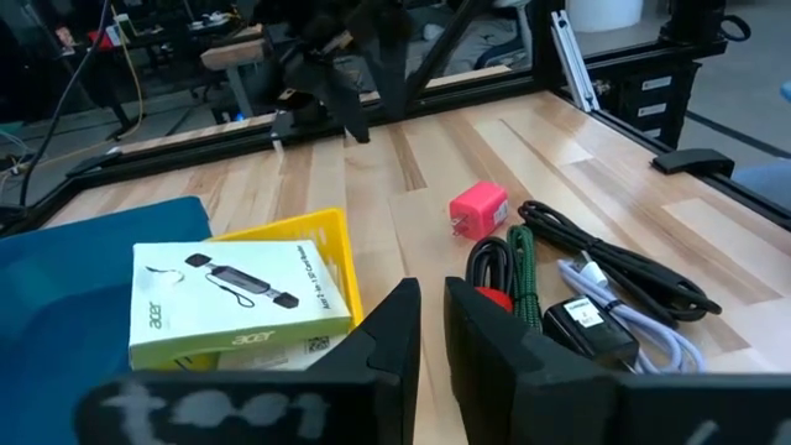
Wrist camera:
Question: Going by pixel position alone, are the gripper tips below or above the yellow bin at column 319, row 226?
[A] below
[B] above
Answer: [A] below

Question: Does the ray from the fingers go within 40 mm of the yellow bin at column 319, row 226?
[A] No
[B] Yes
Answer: [A] No

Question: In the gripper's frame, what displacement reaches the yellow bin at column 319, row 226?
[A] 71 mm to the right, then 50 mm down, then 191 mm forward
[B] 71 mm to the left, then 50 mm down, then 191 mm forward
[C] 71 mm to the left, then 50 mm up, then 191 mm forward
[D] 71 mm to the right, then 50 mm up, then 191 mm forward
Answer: [B] 71 mm to the left, then 50 mm down, then 191 mm forward

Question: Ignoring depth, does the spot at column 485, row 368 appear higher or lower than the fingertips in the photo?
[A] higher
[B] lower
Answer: [B] lower

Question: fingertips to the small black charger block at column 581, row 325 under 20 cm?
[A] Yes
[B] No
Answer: [A] Yes

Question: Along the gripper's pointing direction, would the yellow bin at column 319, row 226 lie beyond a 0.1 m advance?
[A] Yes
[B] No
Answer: [A] Yes

